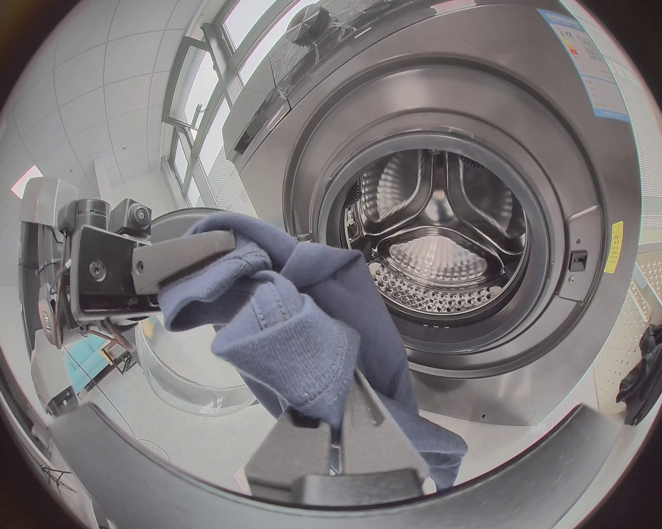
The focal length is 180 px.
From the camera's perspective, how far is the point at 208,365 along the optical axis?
28.8cm

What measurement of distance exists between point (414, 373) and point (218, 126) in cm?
233.3

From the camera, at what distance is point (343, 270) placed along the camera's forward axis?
3.47 inches

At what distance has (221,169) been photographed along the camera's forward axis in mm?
1641

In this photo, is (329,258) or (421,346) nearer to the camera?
(329,258)

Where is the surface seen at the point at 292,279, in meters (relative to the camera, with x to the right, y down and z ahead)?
(-0.019, 0.008, 0.087)

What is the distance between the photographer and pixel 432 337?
0.268 metres

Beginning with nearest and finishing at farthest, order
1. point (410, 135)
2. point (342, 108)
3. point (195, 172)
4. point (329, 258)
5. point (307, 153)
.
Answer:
point (329, 258)
point (410, 135)
point (342, 108)
point (307, 153)
point (195, 172)

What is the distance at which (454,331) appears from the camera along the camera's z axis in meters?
0.252

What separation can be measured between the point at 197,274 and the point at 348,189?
0.716ft

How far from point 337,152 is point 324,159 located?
0.023 meters

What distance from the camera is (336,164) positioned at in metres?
0.206

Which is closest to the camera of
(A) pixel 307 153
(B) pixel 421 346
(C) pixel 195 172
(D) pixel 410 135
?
(D) pixel 410 135

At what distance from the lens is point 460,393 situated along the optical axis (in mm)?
260

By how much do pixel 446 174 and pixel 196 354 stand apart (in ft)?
2.154

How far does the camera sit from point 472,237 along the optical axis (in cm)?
37.6

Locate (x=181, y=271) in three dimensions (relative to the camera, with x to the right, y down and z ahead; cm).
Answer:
(-7.9, 0.4, 7.8)

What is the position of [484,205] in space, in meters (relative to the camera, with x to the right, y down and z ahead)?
(0.355, -0.136, 0.323)

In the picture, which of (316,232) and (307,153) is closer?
(307,153)

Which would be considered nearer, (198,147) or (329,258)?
(329,258)

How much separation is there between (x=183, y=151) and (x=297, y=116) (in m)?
3.117

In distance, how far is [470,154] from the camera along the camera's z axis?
0.382ft

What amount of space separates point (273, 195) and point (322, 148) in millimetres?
134
